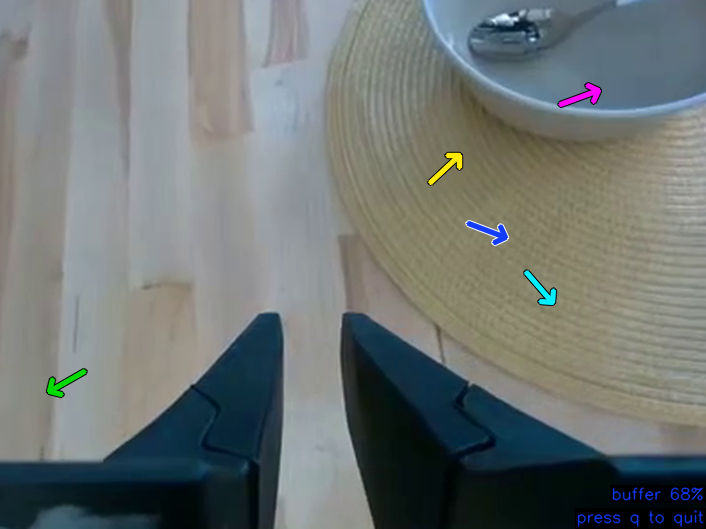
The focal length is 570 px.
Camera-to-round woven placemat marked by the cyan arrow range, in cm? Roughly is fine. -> 30
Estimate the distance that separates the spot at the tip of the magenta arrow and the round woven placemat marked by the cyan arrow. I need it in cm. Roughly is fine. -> 13
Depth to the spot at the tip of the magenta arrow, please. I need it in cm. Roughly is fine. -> 33
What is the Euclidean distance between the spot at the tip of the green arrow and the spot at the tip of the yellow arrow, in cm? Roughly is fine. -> 28
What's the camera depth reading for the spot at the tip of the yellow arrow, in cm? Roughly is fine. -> 33
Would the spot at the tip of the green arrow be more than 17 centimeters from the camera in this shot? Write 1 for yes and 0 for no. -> 1
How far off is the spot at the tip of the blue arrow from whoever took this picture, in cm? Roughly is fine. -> 31
